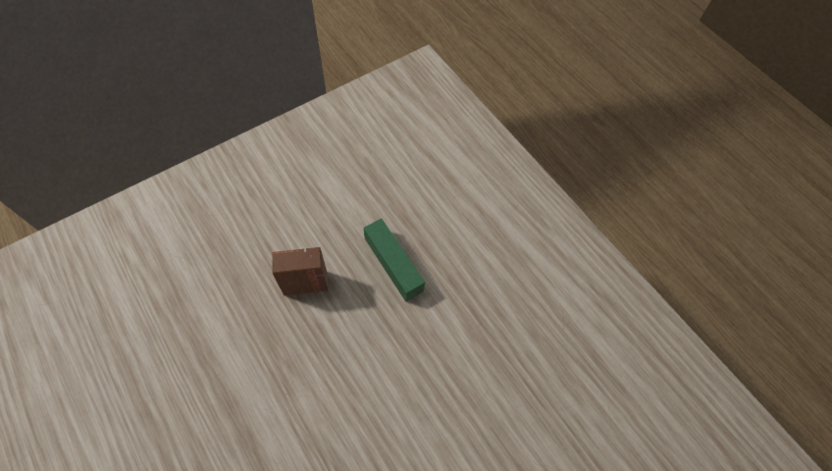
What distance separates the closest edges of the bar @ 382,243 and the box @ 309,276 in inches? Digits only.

2

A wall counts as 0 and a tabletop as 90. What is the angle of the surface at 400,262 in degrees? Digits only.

90

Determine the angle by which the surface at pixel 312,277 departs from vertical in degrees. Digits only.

0

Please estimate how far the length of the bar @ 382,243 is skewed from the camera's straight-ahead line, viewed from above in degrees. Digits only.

37

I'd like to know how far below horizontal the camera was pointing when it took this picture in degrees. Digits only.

63

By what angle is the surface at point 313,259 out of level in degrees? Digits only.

0

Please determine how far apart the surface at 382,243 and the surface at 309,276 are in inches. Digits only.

3

